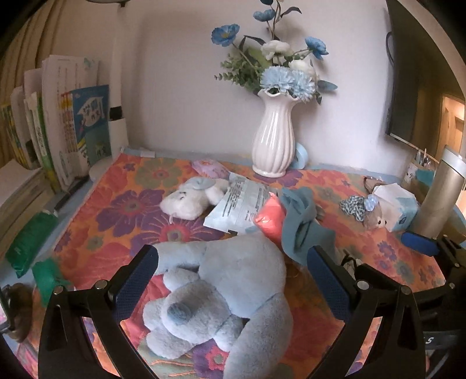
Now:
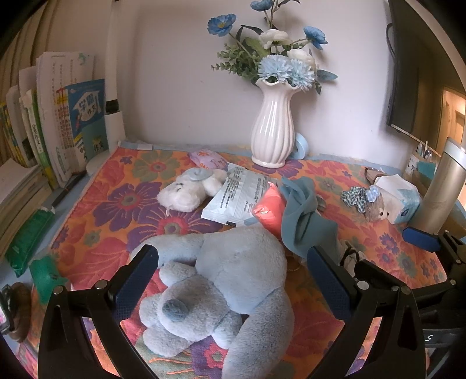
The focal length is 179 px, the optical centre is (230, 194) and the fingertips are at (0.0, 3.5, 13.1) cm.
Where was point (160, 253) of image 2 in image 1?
[162, 257]
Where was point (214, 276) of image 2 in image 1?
[216, 281]
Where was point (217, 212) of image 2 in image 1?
[219, 221]
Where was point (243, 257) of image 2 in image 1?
[245, 264]
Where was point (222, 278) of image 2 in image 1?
[224, 283]
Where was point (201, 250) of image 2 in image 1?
[204, 257]
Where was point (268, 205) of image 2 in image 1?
[269, 215]
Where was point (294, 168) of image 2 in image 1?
[294, 178]
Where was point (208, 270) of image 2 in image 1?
[211, 276]
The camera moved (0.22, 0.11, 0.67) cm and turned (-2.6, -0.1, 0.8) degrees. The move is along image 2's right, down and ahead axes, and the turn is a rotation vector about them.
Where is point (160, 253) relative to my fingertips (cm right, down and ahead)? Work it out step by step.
In image 1: (162, 257)
Lens distortion: small
With the camera's turn undone = (162, 257) rotated by (2.6, 0.1, -0.8) degrees = (164, 249)
Disparity in x = 164 - 160 = 4 px, too small to triangulate
Depth by eye ~ 13.6 cm
Right of the camera ~ -5.9 cm
Down from the camera ~ 4.9 cm
Offset = (right, down, depth) - fingertips = (-5.9, 4.9, 13.6) - (0.0, 3.5, 13.1) = (-5.9, 1.4, 0.5) cm
Between the fingers? no
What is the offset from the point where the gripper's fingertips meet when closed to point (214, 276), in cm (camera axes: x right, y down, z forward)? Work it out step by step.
In image 1: (216, 281)
Lens distortion: small
With the camera's turn undone = (216, 281) rotated by (2.6, 0.1, -0.8) degrees = (218, 271)
Disparity in y = 271 - 276 = -5 px, too small to triangulate
Depth by eye ~ 11.2 cm
Right of the camera ~ -1.1 cm
Down from the camera ~ 5.5 cm
Offset = (right, down, depth) - fingertips = (-1.1, 5.5, 11.2) - (0.0, 3.5, 13.1) = (-1.1, 2.0, -1.9) cm
Between the fingers? maybe
